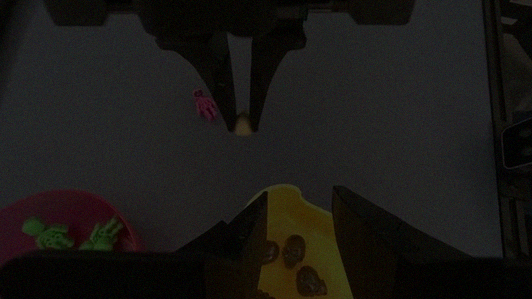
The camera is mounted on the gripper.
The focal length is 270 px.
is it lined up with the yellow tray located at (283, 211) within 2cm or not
No
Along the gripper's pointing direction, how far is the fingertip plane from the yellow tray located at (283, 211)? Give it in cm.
~8.5cm
